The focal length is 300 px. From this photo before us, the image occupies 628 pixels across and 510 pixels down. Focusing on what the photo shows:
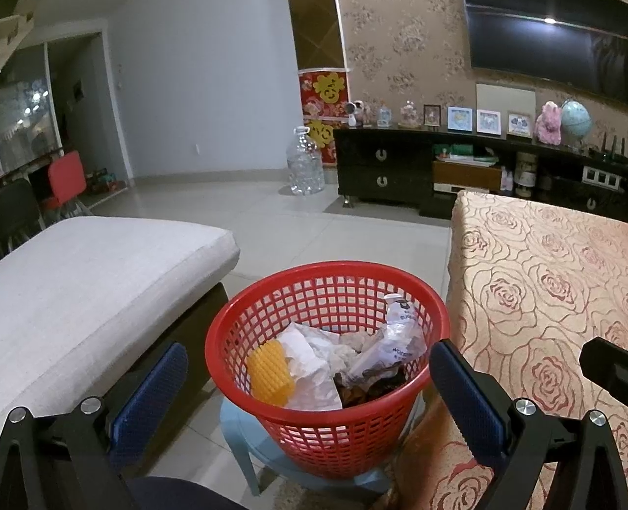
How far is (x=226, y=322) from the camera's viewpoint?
0.908 ft

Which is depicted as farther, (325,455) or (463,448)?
(325,455)

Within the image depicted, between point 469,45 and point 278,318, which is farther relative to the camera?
point 469,45

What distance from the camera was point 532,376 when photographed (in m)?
0.229

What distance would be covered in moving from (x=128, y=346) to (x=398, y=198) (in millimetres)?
1406

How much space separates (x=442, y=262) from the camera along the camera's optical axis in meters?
1.124

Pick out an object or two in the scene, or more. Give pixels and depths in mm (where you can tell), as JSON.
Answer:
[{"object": "small pale-blue stool", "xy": [253, 449], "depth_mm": 314}, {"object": "red basket", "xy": [267, 307], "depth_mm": 327}, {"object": "clear plastic bottle", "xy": [305, 166]}, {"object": "pale cushioned bench", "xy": [62, 297], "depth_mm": 375}]

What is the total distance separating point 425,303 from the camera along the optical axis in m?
0.261

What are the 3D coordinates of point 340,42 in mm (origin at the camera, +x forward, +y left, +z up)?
(1552, -173, 1324)

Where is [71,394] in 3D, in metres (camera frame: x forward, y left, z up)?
(0.260, 0.306, -0.175)

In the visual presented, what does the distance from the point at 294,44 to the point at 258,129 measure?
2.345 ft

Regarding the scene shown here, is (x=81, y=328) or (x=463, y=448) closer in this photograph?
(x=463, y=448)

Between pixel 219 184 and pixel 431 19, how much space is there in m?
2.009

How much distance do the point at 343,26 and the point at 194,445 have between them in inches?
84.41

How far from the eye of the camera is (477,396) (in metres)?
0.073

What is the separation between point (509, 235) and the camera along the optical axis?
1.551 ft

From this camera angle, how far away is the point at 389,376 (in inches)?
10.70

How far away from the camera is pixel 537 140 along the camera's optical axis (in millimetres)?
1080
